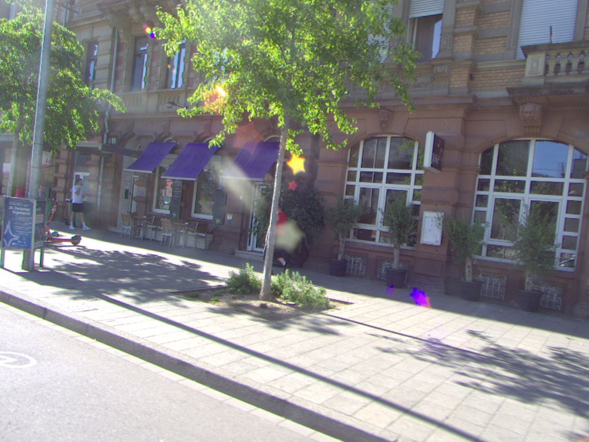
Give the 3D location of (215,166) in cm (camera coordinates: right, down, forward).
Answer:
(-271, -184, 1626)

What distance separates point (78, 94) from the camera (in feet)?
44.7

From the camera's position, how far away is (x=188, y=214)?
16.7 meters

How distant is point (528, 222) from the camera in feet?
30.3

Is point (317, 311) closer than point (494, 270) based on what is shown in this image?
Yes

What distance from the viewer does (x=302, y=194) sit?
12.5 metres

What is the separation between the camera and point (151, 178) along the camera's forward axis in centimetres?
1805

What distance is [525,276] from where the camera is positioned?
9.74 metres

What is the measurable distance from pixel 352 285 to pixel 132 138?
12489 mm

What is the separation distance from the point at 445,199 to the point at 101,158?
1471 cm

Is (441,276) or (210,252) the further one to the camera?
(210,252)

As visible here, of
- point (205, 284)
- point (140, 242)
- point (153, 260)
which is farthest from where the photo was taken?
point (140, 242)

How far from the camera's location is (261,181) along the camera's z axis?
1284 cm

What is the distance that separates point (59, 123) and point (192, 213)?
4.93m

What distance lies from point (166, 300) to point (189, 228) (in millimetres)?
9727

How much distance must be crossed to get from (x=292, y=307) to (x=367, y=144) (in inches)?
341

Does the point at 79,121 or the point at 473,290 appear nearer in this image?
the point at 473,290

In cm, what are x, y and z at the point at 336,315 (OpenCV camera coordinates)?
(68, 146, 718)

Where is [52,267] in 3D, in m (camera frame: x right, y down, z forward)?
(-4.70, 0.89, 9.30)

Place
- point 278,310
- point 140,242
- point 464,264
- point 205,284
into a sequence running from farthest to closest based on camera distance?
point 140,242
point 464,264
point 205,284
point 278,310

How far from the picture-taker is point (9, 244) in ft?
28.7

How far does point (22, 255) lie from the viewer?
1066 cm

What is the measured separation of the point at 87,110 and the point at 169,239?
5.19 meters
